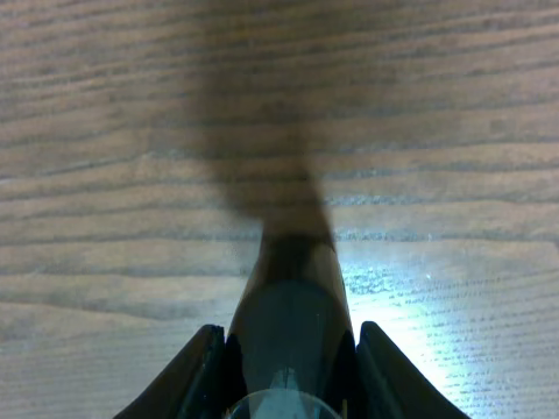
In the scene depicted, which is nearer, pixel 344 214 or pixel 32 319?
pixel 344 214

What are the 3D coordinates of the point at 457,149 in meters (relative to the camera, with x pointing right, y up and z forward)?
(0.066, 0.022, 0.140)

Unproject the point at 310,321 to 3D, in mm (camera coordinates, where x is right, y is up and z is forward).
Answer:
(7, -25, 83)

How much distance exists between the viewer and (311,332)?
0.080 m

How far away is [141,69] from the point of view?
144 mm

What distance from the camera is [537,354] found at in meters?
0.154

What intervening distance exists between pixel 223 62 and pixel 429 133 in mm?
81

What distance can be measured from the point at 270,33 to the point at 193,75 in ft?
0.107

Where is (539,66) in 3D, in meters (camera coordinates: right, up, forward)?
(0.092, 0.051, 0.133)

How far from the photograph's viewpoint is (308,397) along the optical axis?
67 mm

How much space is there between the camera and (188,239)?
15.6cm

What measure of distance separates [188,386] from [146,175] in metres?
0.102

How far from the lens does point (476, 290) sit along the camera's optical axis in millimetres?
151

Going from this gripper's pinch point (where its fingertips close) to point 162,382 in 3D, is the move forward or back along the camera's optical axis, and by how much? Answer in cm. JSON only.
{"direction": "back", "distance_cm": 2.7}

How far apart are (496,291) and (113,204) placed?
0.522 feet

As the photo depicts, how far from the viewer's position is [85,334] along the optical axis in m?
0.169

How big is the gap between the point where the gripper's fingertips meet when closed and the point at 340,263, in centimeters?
6.4

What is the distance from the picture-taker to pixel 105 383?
0.173m

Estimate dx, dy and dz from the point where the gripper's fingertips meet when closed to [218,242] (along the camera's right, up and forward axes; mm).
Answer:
(-24, 20, 60)

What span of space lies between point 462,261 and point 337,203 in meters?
0.055

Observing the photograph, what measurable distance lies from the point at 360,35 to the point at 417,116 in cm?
3.6

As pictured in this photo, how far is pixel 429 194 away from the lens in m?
0.145

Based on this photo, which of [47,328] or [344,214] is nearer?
[344,214]

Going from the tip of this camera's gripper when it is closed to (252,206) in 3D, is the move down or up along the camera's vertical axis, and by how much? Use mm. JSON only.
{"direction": "up", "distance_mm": 35}

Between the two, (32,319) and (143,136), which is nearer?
(143,136)
